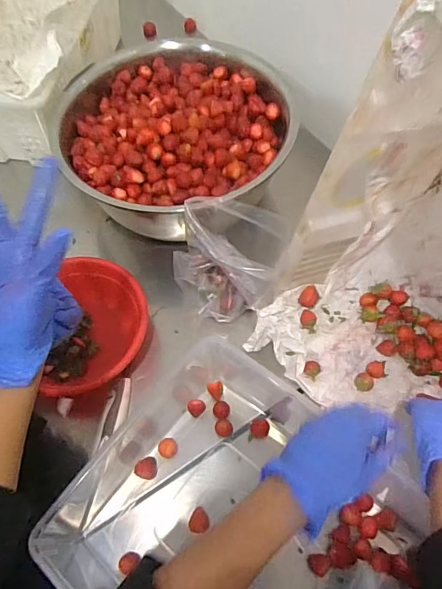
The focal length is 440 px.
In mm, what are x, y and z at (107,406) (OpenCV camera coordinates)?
(-154, 153, 599)

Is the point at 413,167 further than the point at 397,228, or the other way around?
the point at 397,228

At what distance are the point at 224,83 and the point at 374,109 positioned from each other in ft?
1.469

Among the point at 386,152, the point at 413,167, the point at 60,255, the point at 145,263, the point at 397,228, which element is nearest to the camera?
the point at 60,255

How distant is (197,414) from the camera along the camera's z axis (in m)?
0.584

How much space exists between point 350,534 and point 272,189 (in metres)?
0.599

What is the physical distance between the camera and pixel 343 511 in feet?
1.691

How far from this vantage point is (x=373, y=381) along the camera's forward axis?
583 mm

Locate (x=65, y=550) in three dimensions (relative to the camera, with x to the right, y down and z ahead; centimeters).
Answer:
(-17.7, 29.2, 50.1)

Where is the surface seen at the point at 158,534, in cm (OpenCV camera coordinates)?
(-7.4, 28.3, 51.8)

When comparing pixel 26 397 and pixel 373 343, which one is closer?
pixel 26 397

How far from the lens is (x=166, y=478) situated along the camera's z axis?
549mm

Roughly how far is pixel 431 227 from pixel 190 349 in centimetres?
36.2

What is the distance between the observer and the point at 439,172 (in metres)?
0.519

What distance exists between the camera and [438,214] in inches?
21.14

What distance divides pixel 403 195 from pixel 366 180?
0.086m

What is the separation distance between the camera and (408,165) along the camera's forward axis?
0.502m

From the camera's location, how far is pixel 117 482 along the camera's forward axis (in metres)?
0.555

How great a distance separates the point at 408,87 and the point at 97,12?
28.29 inches

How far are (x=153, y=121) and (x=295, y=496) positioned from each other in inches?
22.11

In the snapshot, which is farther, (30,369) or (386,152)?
(386,152)

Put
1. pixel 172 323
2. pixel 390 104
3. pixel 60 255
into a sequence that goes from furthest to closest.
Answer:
pixel 172 323
pixel 390 104
pixel 60 255

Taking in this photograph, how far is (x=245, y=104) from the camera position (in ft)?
2.443
